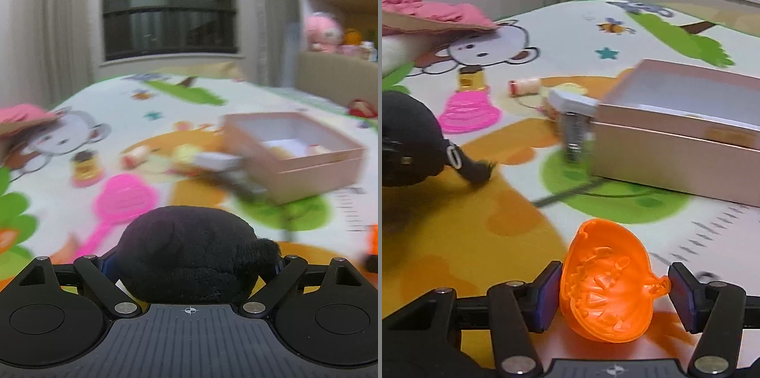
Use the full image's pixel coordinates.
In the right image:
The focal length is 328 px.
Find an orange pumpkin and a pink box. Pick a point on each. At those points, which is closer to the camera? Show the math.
Orange pumpkin: pixel (608, 285), depth ≈ 13.1 cm
Pink box: pixel (702, 158), depth ≈ 24.6 cm
Depths: 13.1 < 24.6
Closer: orange pumpkin
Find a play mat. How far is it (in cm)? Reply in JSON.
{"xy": [698, 39], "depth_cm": 69.9}
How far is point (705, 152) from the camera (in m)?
0.243
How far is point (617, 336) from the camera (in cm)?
11.4
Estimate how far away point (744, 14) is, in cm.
84.0
